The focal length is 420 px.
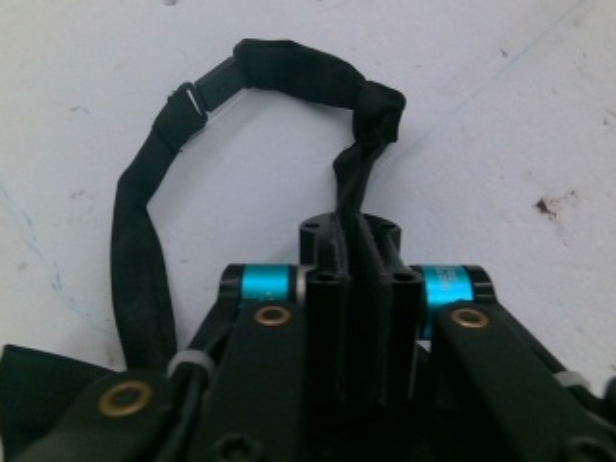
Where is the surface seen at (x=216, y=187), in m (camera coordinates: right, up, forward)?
(-0.028, 0.013, 0.129)

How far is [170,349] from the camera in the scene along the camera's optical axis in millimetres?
93

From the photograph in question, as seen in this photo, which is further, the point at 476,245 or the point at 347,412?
the point at 476,245

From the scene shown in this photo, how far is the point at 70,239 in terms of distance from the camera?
12.6 cm

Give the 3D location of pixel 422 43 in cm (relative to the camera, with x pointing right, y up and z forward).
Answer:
(4.0, 6.6, 14.6)

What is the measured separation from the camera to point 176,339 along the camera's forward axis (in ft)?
0.317

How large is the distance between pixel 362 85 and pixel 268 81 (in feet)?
0.107

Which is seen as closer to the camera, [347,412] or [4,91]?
[347,412]

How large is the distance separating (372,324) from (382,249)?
0.016 metres

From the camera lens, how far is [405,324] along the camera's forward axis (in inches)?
2.97

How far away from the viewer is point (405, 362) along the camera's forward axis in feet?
0.253

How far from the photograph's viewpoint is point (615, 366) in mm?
101

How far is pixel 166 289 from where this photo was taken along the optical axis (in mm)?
116

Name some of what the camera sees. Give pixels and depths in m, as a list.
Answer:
- black strap [303, 77]: 0.135 m

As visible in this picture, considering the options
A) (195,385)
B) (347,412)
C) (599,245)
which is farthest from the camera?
(599,245)

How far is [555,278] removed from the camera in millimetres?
110

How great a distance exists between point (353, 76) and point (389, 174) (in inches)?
1.27
